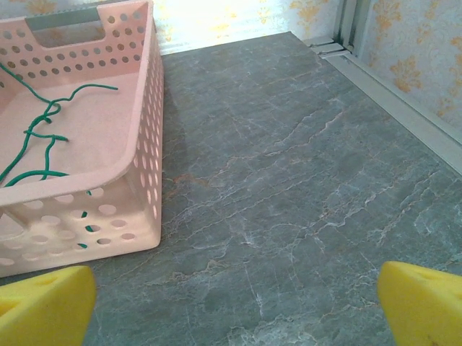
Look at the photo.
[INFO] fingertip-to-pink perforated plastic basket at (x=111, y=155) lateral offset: Left by 0.112 m.
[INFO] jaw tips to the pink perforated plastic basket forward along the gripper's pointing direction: 0.168 m.
